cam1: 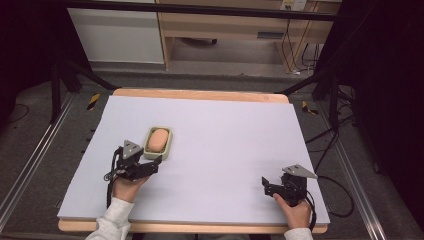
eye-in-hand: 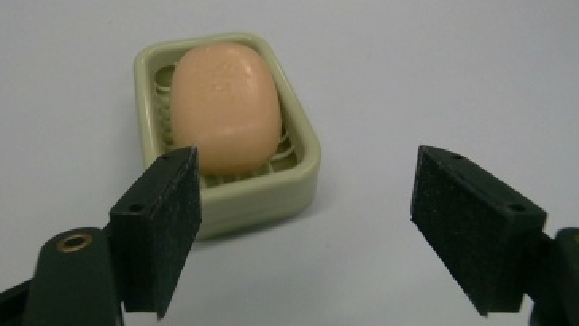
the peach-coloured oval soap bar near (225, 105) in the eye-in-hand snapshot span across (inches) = 2
